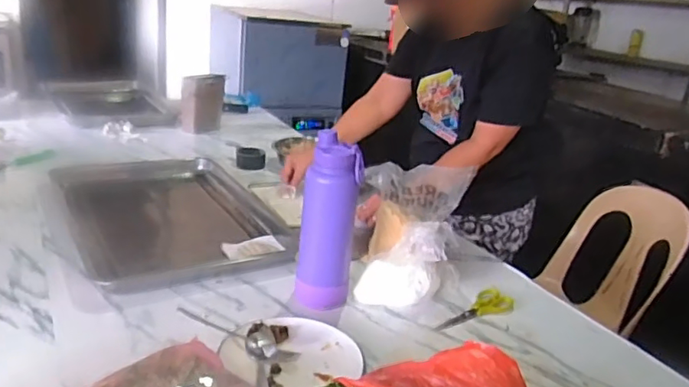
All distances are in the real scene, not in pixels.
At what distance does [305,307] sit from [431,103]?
658 millimetres

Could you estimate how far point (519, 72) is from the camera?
1.235m

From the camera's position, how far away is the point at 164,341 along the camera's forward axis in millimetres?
859

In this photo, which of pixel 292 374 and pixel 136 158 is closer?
pixel 292 374

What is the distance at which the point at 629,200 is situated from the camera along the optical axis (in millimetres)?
1534

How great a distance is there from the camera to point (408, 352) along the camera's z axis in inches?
34.88

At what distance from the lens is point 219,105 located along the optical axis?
199.0 cm

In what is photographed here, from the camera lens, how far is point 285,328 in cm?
88.4

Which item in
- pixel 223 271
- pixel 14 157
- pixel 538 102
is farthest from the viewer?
pixel 14 157

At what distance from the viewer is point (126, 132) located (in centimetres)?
190.0

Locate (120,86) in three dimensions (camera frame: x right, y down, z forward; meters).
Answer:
(-1.017, -0.485, 2.576)

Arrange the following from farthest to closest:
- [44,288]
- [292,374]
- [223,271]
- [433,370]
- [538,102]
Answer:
[538,102]
[223,271]
[44,288]
[292,374]
[433,370]

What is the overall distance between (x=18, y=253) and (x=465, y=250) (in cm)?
90.6

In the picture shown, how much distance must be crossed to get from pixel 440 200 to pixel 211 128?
1.159 metres

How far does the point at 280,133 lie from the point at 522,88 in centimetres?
104.0

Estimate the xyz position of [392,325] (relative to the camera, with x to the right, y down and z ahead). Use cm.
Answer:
(8.1, 22.3, 95.9)

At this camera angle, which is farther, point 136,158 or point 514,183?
point 136,158

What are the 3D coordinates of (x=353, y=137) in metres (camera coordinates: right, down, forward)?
(0.024, -0.153, 1.545)

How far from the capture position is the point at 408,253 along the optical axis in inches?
40.67

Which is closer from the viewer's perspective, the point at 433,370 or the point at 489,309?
the point at 433,370

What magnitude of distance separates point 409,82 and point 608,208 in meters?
0.680

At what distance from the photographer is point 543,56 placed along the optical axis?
122.1 cm

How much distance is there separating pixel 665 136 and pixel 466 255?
0.866 m
